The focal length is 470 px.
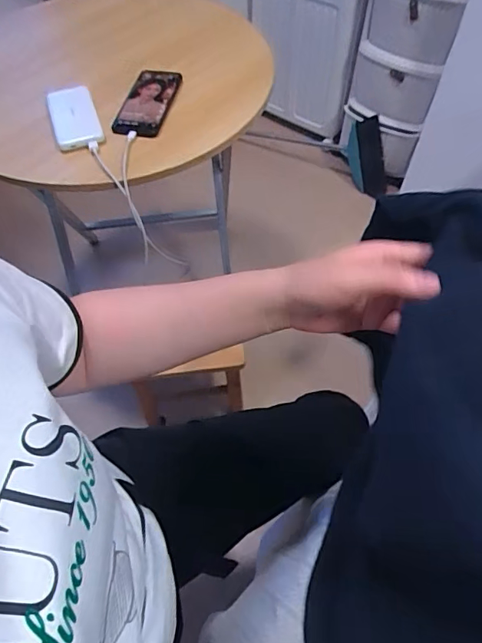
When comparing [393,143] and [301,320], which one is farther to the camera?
[393,143]

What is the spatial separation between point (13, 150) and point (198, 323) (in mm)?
530

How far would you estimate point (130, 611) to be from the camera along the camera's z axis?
0.347m

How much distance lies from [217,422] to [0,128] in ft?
1.964

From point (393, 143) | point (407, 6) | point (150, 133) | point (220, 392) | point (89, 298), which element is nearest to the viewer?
point (89, 298)

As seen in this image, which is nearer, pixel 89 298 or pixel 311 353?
pixel 89 298

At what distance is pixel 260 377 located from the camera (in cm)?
142.6

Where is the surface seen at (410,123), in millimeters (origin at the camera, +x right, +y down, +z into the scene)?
(556, -652, 1549)

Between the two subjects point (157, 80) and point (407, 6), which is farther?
point (407, 6)

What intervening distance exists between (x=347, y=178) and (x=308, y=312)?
5.455ft

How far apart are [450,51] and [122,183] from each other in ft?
3.792

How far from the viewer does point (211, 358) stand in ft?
3.178

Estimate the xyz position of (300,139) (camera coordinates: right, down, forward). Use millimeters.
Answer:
(235, -720, 1861)

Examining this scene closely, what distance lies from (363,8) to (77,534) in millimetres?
1601

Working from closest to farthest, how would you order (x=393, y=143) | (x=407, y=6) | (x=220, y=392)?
1. (x=220, y=392)
2. (x=407, y=6)
3. (x=393, y=143)

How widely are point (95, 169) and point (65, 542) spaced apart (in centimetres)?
59.1

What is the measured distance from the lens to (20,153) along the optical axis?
73.2cm

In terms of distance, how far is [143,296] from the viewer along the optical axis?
1.441 feet

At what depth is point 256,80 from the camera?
900 millimetres

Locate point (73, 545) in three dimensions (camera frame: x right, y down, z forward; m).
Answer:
(-0.094, 0.125, 0.263)

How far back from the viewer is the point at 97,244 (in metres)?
1.647

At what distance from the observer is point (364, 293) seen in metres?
0.338

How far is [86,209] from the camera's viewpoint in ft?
4.398
